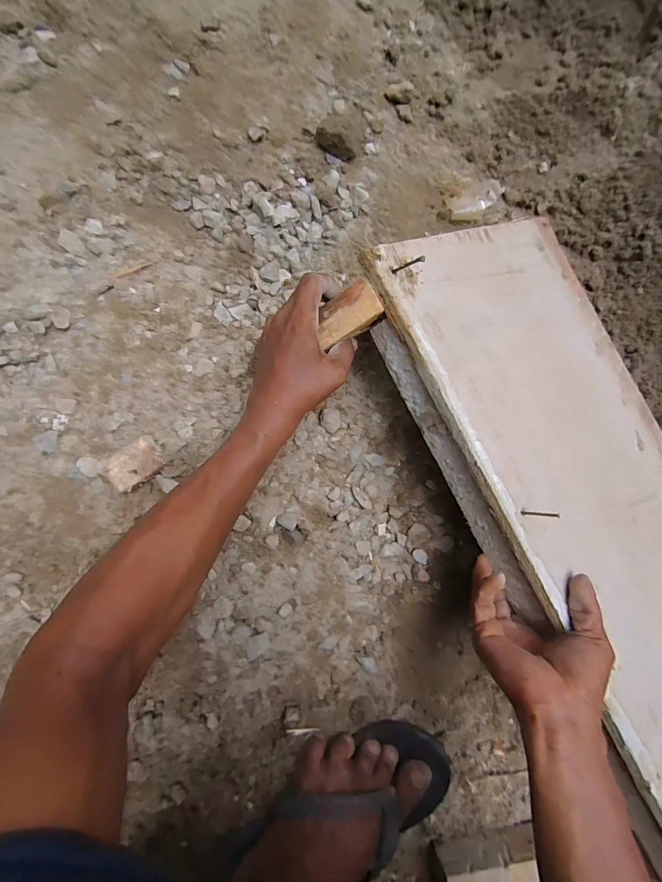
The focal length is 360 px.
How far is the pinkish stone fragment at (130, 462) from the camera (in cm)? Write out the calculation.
Edges: (108, 481), (158, 448)
Actual size ≈ 6.1 cm
Apparent size = √((158 - 108)² + (481 - 448)²) = 60 px
Distance from the camera = focal length × actual size / apparent size = 360 × 6.1 / 60 = 36.6 cm
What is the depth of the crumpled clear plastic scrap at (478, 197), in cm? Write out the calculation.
Edges: (450, 219), (499, 182)
Actual size ≈ 8.4 cm
Apparent size = √((499 - 450)² + (219 - 182)²) = 61 px
Distance from the camera = focal length × actual size / apparent size = 360 × 8.4 / 61 = 49.6 cm
